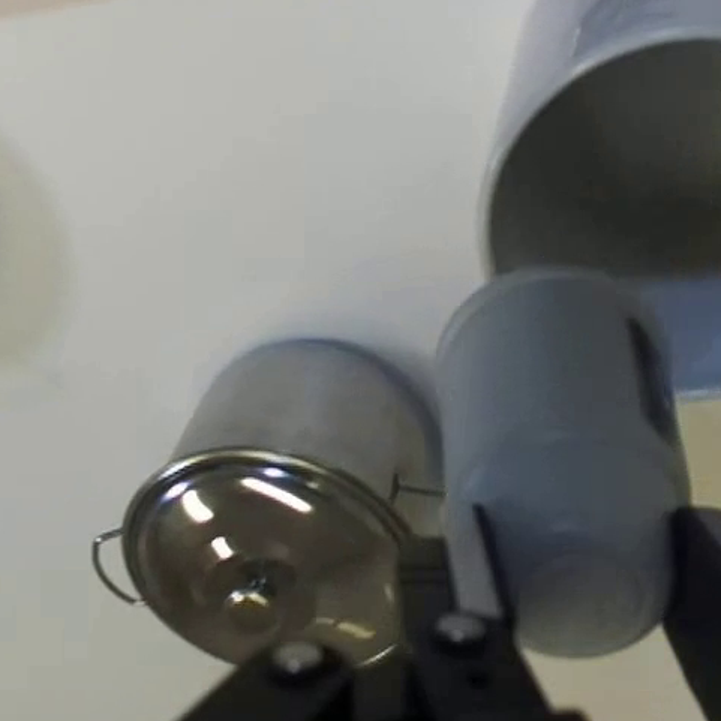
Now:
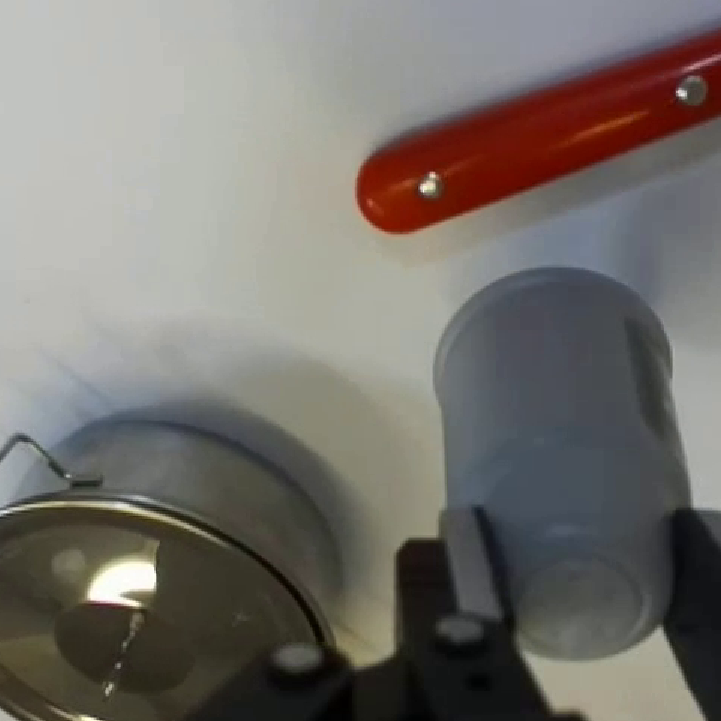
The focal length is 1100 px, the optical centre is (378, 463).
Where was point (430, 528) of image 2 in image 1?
out of view
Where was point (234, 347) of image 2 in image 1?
out of view
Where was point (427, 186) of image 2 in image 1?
out of view
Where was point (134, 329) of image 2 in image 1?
out of view
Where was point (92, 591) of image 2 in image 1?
out of view
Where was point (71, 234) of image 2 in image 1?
out of view
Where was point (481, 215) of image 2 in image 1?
out of view
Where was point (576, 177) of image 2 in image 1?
out of view
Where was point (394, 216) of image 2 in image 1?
out of view
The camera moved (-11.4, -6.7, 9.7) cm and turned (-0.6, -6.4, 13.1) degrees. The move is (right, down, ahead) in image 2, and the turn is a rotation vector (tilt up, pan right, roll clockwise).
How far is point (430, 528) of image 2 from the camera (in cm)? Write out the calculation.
In image 1: out of view, so can't triangulate
Depth ≈ 29.1 cm
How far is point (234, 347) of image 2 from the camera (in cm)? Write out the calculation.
In image 1: out of view, so can't triangulate
Depth ≈ 26.1 cm
